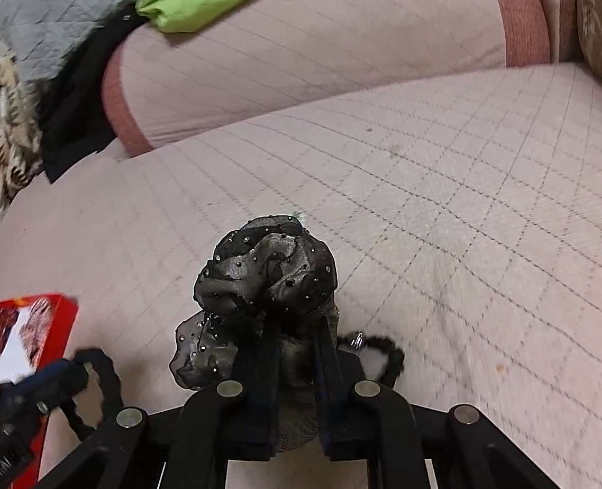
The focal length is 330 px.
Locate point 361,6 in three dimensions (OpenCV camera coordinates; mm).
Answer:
(86, -325, 353)

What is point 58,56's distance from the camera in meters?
0.499

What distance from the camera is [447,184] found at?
0.863ft

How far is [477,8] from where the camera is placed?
1.040 feet

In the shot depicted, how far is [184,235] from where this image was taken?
335mm

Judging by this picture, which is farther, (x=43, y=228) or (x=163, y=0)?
(x=43, y=228)

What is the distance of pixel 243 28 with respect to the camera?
395mm

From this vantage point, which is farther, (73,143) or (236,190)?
(73,143)

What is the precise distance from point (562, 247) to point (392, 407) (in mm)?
220

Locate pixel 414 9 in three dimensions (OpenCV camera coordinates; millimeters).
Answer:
(159, -320, 341)

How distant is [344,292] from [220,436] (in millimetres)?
183

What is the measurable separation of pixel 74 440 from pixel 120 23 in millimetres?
711

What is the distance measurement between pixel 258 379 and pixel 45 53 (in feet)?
2.808

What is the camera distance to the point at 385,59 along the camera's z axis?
39.6 centimetres

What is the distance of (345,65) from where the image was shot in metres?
0.412

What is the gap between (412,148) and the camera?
0.997 ft

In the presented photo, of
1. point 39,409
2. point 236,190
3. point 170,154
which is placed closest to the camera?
point 39,409

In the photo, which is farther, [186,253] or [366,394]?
[186,253]

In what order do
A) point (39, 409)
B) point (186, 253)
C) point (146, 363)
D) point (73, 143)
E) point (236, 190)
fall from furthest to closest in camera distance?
point (73, 143)
point (236, 190)
point (186, 253)
point (146, 363)
point (39, 409)

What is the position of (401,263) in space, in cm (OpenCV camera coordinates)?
(7.5, 1.4, 23.5)

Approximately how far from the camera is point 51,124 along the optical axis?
1.855 ft

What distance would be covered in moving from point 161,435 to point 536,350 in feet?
0.689

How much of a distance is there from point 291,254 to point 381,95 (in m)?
0.353
